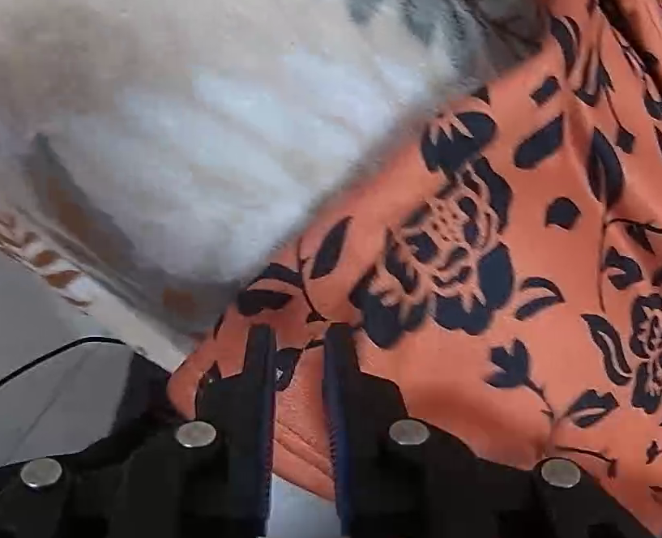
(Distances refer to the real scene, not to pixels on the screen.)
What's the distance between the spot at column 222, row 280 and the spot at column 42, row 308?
about 17.3 inches
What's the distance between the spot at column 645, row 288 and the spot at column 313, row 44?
about 6.9 inches
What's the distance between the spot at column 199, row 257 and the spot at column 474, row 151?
about 3.6 inches
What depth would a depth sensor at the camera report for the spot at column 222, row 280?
about 6.2 inches
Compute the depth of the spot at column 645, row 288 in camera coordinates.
about 7.6 inches
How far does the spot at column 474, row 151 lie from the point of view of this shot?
about 5.7 inches
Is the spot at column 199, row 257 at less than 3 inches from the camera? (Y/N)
N
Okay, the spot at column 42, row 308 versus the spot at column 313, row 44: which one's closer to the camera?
the spot at column 313, row 44
